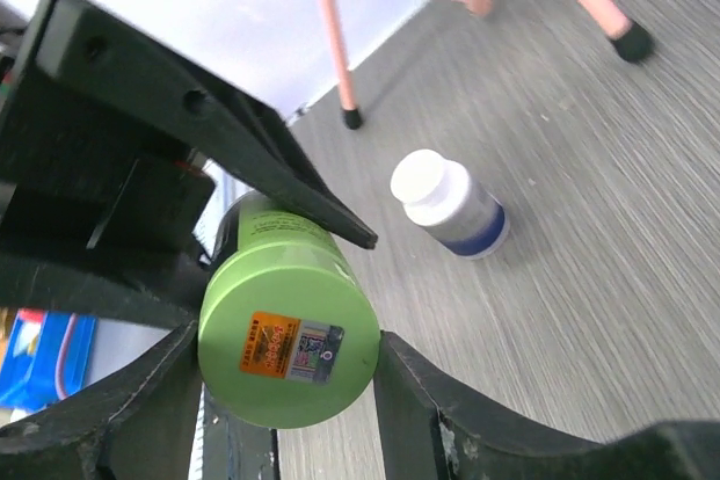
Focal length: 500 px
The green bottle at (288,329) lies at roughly 5 in from the camera.
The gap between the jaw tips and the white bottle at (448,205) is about 9 in.
